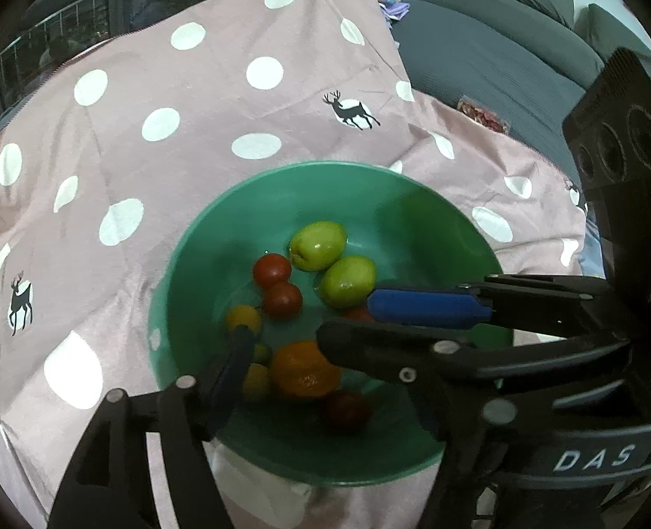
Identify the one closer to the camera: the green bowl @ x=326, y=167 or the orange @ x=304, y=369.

the orange

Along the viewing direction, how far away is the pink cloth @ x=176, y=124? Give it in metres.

0.324 metres

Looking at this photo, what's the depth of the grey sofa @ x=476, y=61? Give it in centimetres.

40.6 centimetres

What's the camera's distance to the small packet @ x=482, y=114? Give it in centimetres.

40.2 centimetres

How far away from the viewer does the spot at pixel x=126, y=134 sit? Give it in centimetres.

29.4 centimetres

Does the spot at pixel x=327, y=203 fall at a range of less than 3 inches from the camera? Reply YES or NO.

NO

